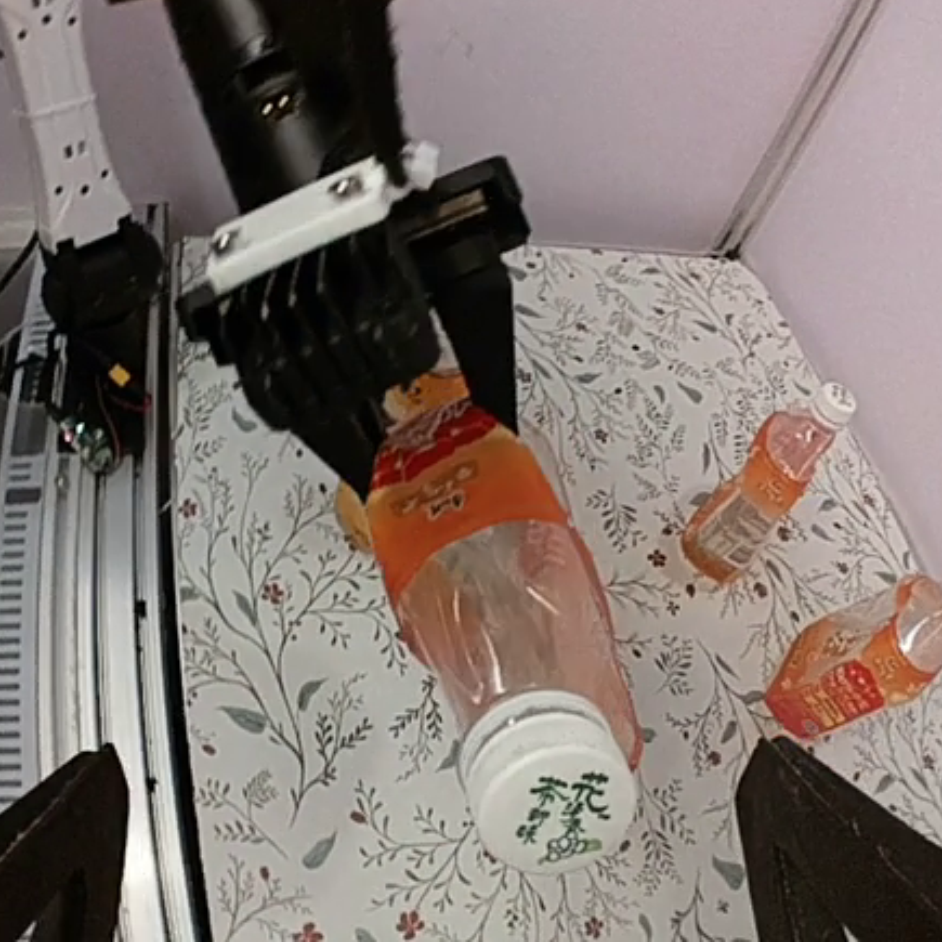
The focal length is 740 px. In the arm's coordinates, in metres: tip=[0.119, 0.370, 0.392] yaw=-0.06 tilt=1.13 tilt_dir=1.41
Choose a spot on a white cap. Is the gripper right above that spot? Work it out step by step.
White cap: pixel (546, 778)
Going straight down, the gripper lands at: (306, 892)
Offset right in the image ≈ 0.023 m
Offset up in the image ≈ 0.005 m
Image right, in the arm's axes = (cos(yaw), sin(yaw)) = (cos(-0.06), sin(-0.06)) = (0.998, -0.060)
Image up, in the arm's axes = (-sin(yaw), cos(yaw)) = (0.060, 0.998)
Move = offset right × image right + offset up × image up = 0.023 × (0.998, -0.060) + 0.005 × (0.060, 0.998) = (0.023, 0.004) m
Target = tip + move = (0.119, 0.370) + (0.023, 0.004) = (0.142, 0.374) m
Distance to move = √(0.023² + 0.004²) = 0.023 m
Lined up (within 0.02 m)? 0.023 ≥ 0.02, so no
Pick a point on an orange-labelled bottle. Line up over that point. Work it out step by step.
Orange-labelled bottle: pixel (494, 590)
Going straight down, the gripper lands at: (306, 892)
Offset right in the image ≈ 0.022 m
Offset up in the image ≈ 0.051 m
Image right, in the arm's axes = (cos(yaw), sin(yaw)) = (cos(-0.06), sin(-0.06)) = (0.998, -0.060)
Image up, in the arm's axes = (-sin(yaw), cos(yaw)) = (0.060, 0.998)
Move = offset right × image right + offset up × image up = 0.022 × (0.998, -0.060) + 0.051 × (0.060, 0.998) = (0.025, 0.050) m
Target = tip + move = (0.119, 0.370) + (0.025, 0.050) = (0.144, 0.420) m
Distance to move = √(0.025² + 0.050²) = 0.056 m
Lined up before moving (within 0.02 m)? 0.056 ≥ 0.02, so no
